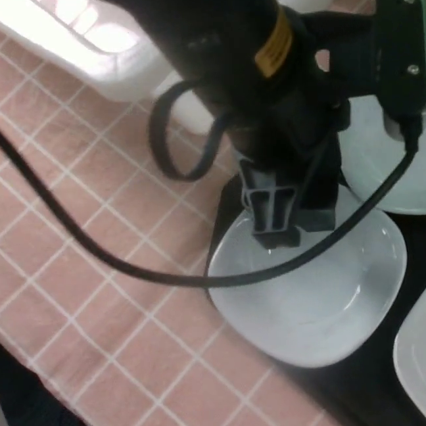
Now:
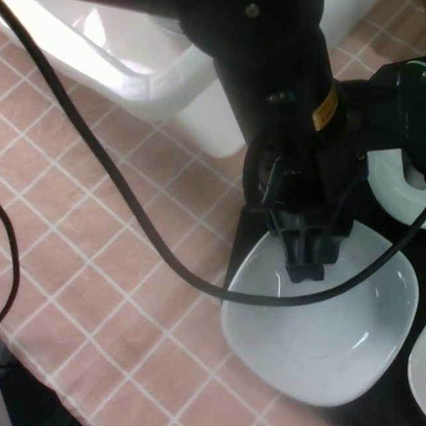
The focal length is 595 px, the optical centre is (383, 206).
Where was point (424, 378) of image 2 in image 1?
[410, 366]
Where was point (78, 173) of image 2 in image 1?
[55, 150]
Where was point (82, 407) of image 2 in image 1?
[65, 390]
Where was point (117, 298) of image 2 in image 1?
[98, 279]
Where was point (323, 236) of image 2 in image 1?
moved
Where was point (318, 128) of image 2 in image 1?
moved
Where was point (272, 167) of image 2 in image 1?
moved
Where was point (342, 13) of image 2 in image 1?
out of view
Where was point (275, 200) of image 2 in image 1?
moved
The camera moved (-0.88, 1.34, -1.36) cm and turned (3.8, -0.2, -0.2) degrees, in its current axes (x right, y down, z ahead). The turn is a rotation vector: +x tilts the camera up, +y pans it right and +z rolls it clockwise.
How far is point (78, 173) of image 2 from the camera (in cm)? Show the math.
Same point in image 1: (55, 150)
Lens distortion: small
Corrected for the turn = (55, 150) rotated by (-3.8, 0.2, 0.2) degrees = (59, 189)
Shift in x = 59 - 78 = -19 px
Pixels from centre = 59 - 383 = -324 px
Depth = (focal length * move right - pixels from centre * move ahead) / shift = (595 * (-0.88) - (-324) * (-1.36)) / (-19) = (-523.6 - 440.64) / (-19) = -964.24 / (-19) = 50.7 cm
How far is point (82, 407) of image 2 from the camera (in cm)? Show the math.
Same point in image 1: (65, 390)
Lens distortion: small
Corrected for the turn = (65, 390) rotated by (-3.8, 0.2, 0.2) degrees = (60, 433)
Shift in y = 433 - 407 = 26 px
Pixels from centre = 433 - 206 = 227 px
Depth = (focal length * move down - pixels from centre * move ahead) / shift = (595 * 1.34 - 227 * (-1.36)) / 26 = (797.3 - (-308.72)) / 26 = 1106.02 / 26 = 42.5 cm
